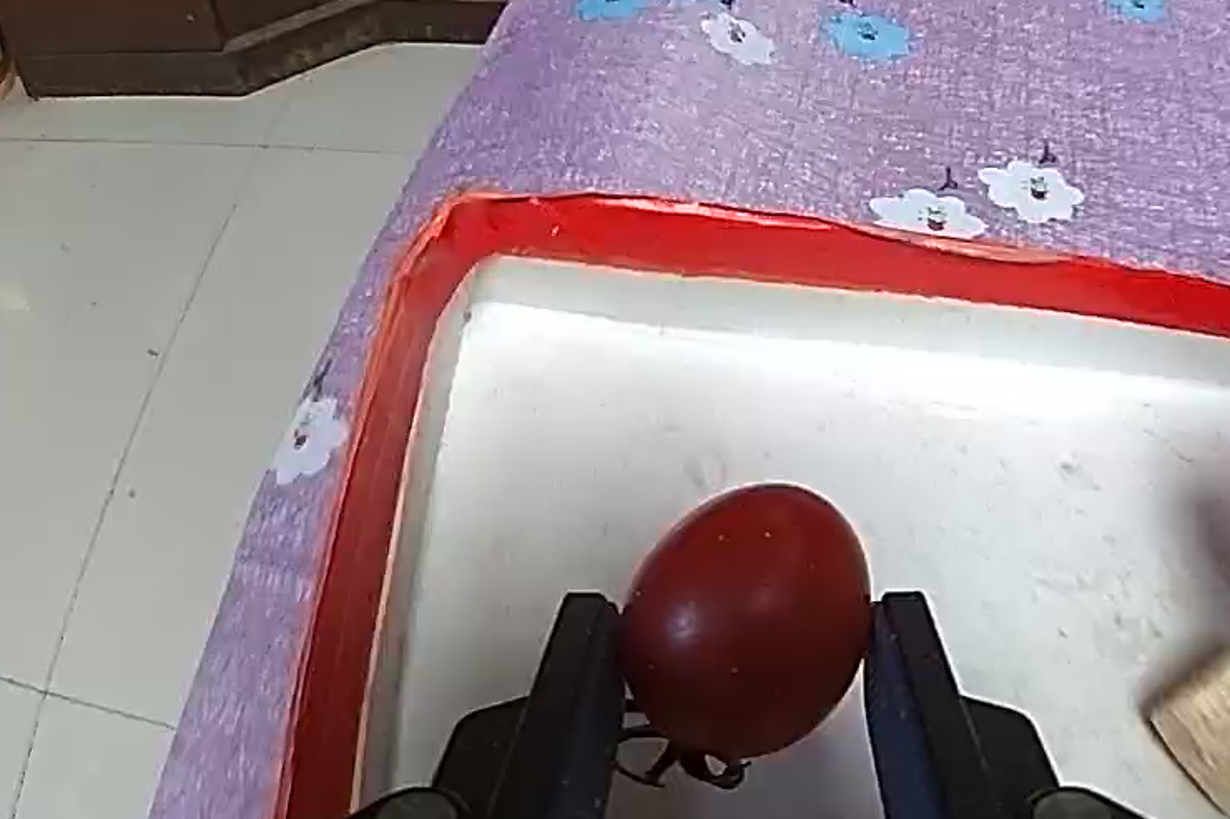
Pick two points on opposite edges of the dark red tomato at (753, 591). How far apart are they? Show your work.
Real size ≈ 3.3 cm
Edge pixels: (710, 755), (782, 485)
Apparent size = √((782 - 710)² + (755 - 485)²) = 279 px
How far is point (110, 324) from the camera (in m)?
1.114
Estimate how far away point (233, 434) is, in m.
1.053
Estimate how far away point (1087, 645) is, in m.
0.175
